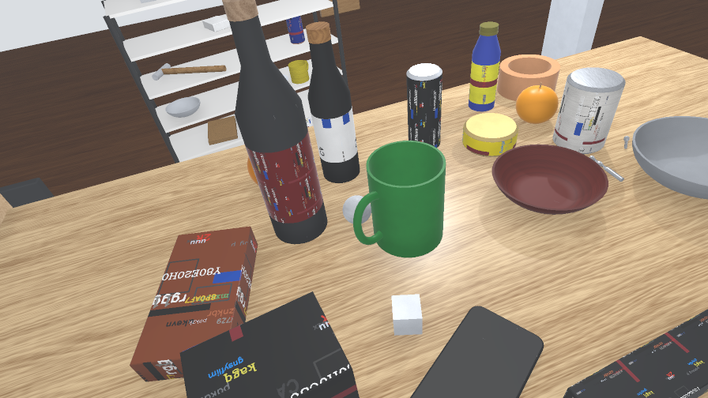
### Which has the larger depth value, pixel x=228, y=28 or the mug at pixel x=404, y=207?
a. pixel x=228, y=28 b. the mug at pixel x=404, y=207
a.

### Give the depth of the bottle at pixel x=275, y=133 relative to the camera.
a. 28.6 cm b. 43.7 cm c. 18.7 cm
b.

### camera to pixel x=595, y=91 distance pls
a. 55.6 cm b. 34.7 cm c. 143.0 cm d. 89.2 cm
a.

### Depth order question: does pixel x=153, y=39 come after pixel x=401, y=167 going away from the camera?
a. No b. Yes
b.

